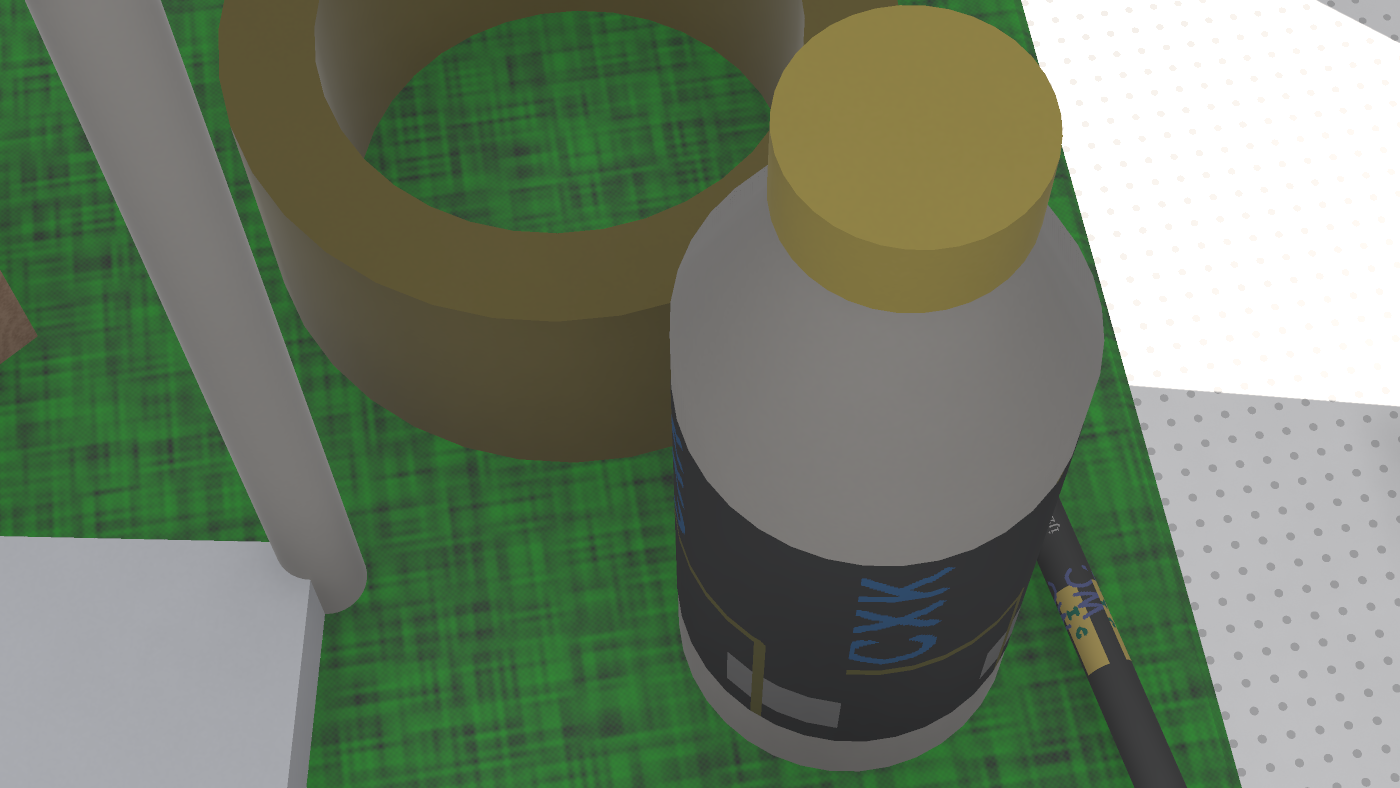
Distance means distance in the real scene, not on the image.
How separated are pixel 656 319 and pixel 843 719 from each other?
64 millimetres

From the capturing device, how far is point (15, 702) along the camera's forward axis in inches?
12.92

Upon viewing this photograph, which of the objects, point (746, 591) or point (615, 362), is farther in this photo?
point (615, 362)

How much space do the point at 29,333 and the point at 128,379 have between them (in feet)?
0.061

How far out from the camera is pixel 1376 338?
1.163 metres

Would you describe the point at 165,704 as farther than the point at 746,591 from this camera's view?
Yes

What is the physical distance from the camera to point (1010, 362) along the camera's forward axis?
0.243 m

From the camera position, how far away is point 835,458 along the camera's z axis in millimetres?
248

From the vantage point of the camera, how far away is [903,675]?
300mm

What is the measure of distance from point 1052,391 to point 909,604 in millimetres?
39

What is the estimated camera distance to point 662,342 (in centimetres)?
33.0

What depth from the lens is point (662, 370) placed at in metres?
0.338

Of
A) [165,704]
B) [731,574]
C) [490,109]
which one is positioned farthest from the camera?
[490,109]

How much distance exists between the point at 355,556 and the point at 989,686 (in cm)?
10.0

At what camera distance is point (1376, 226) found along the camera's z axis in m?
1.194

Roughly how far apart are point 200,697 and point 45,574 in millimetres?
32

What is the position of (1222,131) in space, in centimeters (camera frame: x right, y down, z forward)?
(28.9, -14.5, 122.2)

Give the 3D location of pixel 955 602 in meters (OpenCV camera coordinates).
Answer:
(0.032, 0.026, 0.280)

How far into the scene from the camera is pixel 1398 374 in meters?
1.153

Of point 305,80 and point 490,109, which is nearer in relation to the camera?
point 305,80

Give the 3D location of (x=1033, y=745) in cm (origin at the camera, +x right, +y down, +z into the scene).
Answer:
(5.1, 5.4, 34.0)

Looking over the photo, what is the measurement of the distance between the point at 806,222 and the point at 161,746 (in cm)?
15.2

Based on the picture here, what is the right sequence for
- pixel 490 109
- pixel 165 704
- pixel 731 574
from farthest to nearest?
pixel 490 109
pixel 165 704
pixel 731 574
